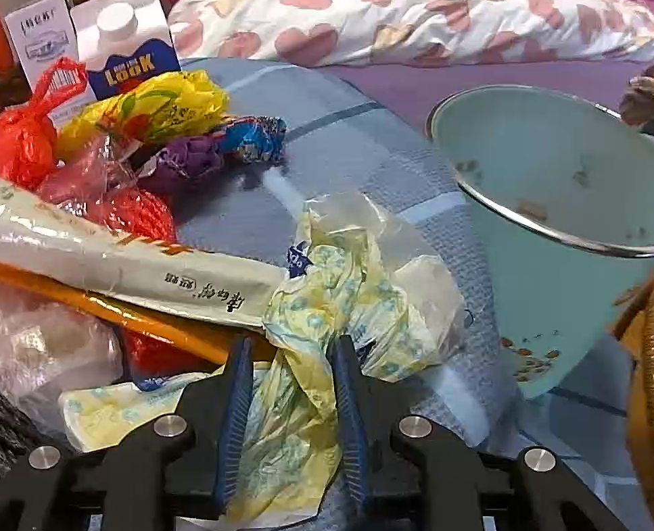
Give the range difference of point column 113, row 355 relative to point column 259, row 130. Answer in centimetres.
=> -9.2 cm
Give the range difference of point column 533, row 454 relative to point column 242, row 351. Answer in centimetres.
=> -3.7 cm
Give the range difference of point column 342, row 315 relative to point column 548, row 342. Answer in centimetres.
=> -13.9 cm
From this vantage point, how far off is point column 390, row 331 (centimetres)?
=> 12.6 cm
